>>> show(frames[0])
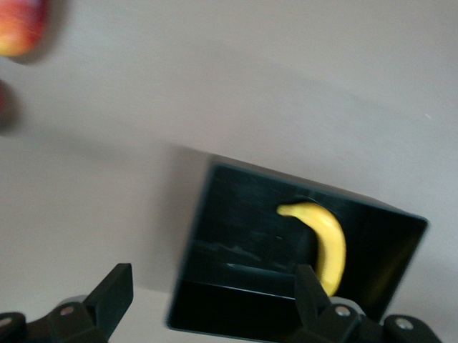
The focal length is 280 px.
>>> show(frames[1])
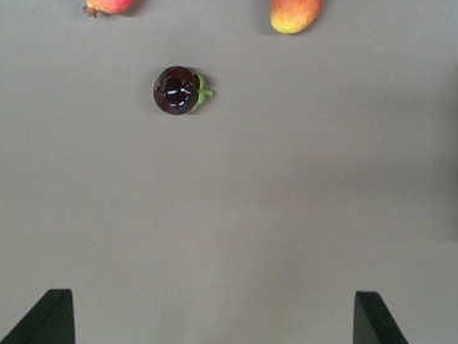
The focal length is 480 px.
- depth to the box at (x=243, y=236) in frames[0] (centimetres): 46.1
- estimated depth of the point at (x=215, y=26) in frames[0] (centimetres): 37.6
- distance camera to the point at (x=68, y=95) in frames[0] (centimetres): 37.4
